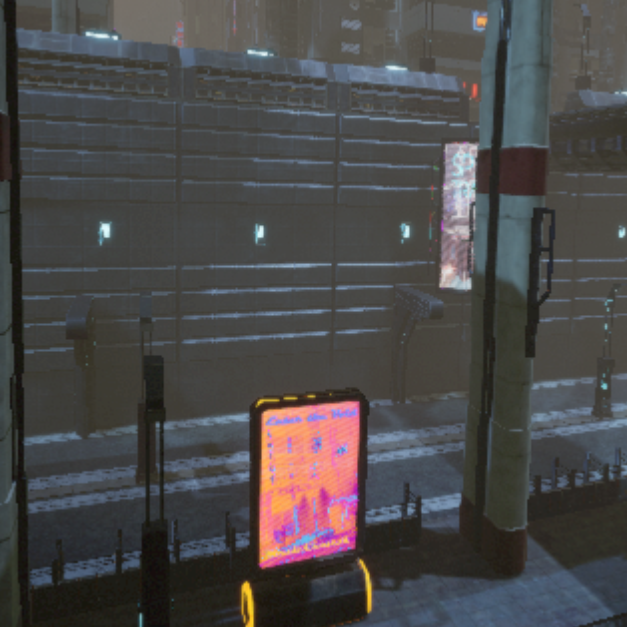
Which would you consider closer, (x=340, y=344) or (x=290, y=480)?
(x=290, y=480)

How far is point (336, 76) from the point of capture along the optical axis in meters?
25.4

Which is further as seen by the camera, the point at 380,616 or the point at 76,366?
the point at 76,366

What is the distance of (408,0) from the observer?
121 feet

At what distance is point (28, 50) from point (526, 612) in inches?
887

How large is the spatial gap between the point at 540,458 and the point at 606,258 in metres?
12.8

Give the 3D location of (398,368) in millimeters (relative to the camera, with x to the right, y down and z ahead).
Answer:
(3765, 2227, 27386)

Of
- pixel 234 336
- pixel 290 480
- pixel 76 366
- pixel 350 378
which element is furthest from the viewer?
pixel 350 378

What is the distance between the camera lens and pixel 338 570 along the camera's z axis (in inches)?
575

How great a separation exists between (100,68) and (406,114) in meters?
11.8

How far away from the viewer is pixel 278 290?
25.7 m

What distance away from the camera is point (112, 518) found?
18963 millimetres

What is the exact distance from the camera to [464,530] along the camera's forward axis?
56.1 feet

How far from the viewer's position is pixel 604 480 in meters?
18.5

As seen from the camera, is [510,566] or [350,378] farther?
[350,378]

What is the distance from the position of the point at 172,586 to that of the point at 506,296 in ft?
32.5

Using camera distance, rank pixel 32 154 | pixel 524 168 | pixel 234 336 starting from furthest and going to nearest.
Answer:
pixel 234 336
pixel 32 154
pixel 524 168

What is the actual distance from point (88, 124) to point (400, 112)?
1188cm

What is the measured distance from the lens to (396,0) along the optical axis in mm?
36932

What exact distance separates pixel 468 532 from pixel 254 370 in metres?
11.9

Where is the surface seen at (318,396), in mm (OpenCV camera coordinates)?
(195, 1634, 13517)

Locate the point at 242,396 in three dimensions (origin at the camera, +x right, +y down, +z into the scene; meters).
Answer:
(-2.60, 3.12, 26.46)

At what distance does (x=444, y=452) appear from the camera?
22.6 metres
